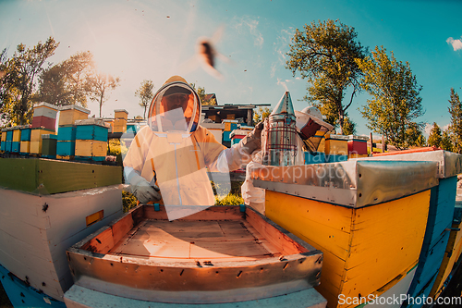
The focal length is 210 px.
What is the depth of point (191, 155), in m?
1.148
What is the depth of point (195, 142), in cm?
117.1
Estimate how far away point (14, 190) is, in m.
0.550
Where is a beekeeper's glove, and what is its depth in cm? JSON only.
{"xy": [253, 139], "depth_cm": 108.1}
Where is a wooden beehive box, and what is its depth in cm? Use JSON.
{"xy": [72, 115], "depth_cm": 279.8}
